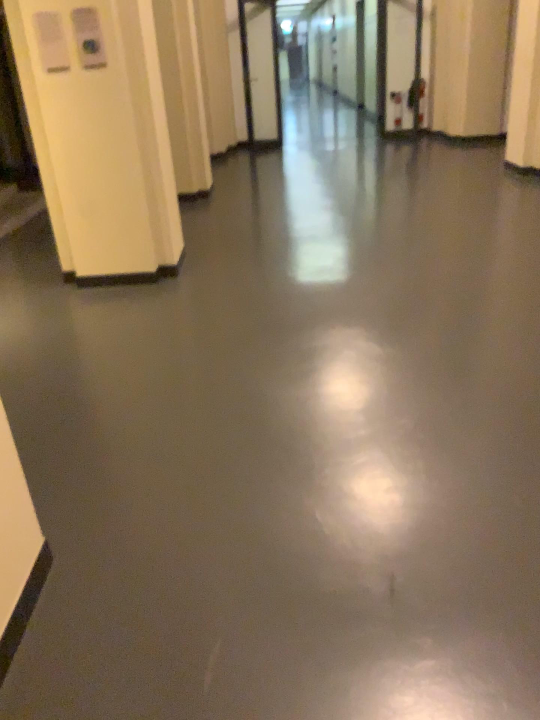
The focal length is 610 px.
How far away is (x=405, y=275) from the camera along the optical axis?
411cm

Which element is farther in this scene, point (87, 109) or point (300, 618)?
point (87, 109)

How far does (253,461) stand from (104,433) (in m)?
0.69

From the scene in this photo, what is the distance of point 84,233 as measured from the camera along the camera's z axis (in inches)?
164

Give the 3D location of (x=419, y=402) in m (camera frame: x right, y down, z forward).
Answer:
(0.65, 0.22, 2.64)

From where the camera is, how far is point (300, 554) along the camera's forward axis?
1875mm

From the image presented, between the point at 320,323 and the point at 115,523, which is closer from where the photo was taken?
the point at 115,523

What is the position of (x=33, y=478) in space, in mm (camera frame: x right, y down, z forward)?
(-902, 483, 2328)

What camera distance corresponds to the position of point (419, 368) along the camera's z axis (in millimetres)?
2914

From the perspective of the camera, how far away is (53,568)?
1896 millimetres

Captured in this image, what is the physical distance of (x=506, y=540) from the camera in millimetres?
1876

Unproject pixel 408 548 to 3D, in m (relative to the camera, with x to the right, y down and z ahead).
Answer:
(0.43, 0.60, 1.87)

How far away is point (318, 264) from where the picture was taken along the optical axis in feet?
14.6

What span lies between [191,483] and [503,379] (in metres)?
1.50

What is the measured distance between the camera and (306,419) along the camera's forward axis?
8.46 ft

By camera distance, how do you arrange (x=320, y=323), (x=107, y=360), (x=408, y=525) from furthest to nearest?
(x=320, y=323)
(x=107, y=360)
(x=408, y=525)

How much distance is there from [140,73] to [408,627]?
355cm

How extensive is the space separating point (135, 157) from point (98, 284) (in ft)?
3.08

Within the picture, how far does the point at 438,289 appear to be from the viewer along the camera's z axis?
3840 millimetres

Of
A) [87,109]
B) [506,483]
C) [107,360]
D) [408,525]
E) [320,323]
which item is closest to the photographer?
[408,525]

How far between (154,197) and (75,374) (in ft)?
5.26

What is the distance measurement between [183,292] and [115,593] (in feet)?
8.52

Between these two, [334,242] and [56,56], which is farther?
[334,242]
